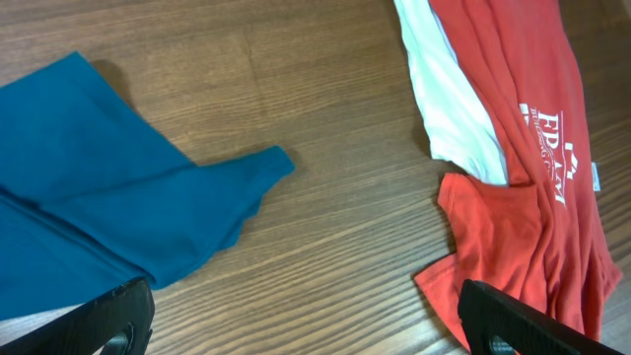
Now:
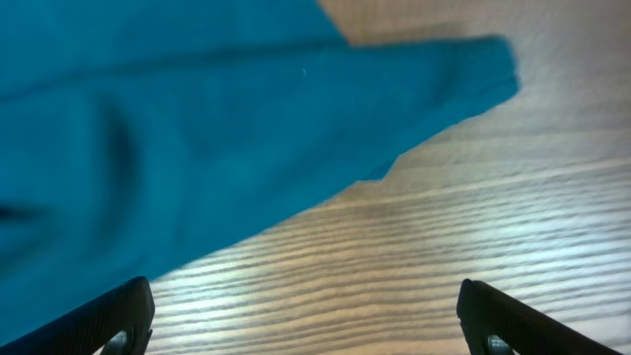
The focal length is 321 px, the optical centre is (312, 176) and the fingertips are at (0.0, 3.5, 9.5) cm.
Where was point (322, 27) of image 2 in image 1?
[181, 160]
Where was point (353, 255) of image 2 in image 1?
[227, 317]
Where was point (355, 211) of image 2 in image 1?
[222, 282]
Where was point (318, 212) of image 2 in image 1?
[196, 288]
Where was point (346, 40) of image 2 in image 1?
[195, 164]
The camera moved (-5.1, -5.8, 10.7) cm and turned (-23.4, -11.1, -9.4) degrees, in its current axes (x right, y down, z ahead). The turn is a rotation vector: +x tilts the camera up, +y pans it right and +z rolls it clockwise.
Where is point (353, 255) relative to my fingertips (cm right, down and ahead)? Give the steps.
Same point in image 1: (227, 317)
Lens distortion: small
With the camera's turn undone = (227, 317) rotated by (23.4, 11.1, 9.4) degrees = (286, 167)
Parallax in y = 167 − 255 = -88 px
Pixels from centre = 167 − 176 = -9 px
Depth = (focal length × move down − pixels from centre × move ahead) / parallax = (321 × (-5.8) − (-9) × 10.7) / (-88) = (-1861.8 − (-96.3)) / (-88) = -1765.5 / (-88) = 20.1 cm
Right of the camera = (x − centre x) × depth / focal length = (353 − 312) × 20.1 / 321 = 2.6 cm
Down from the camera = (y − centre y) × depth / focal length = (255 − 176) × 20.1 / 321 = 4.9 cm
From the fingertips = (right, down, depth) − fingertips = (2.6, 4.9, 20.1) − (0.0, 3.5, 9.5) = (2.6, 1.4, 10.6) cm
Between the fingers? no
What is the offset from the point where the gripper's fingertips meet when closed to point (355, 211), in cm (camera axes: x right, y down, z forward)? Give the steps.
Same point in image 1: (222, 282)
Lens distortion: small
With the camera's turn undone = (222, 282) rotated by (23.4, 11.1, 9.4) degrees = (285, 136)
Parallax in y = 136 − 211 = -75 px
Pixels from centre = 136 − 176 = -40 px
Depth = (focal length × move down − pixels from centre × move ahead) / parallax = (321 × (-5.8) − (-40) × 10.7) / (-75) = (-1861.8 − (-428)) / (-75) = -1433.8 / (-75) = 19.1 cm
Right of the camera = (x − centre x) × depth / focal length = (355 − 312) × 19.1 / 321 = 2.6 cm
Down from the camera = (y − centre y) × depth / focal length = (211 − 176) × 19.1 / 321 = 2.1 cm
From the fingertips = (right, down, depth) − fingertips = (2.6, 2.1, 19.1) − (0.0, 3.5, 9.5) = (2.6, -1.4, 9.6) cm
Between the fingers? no
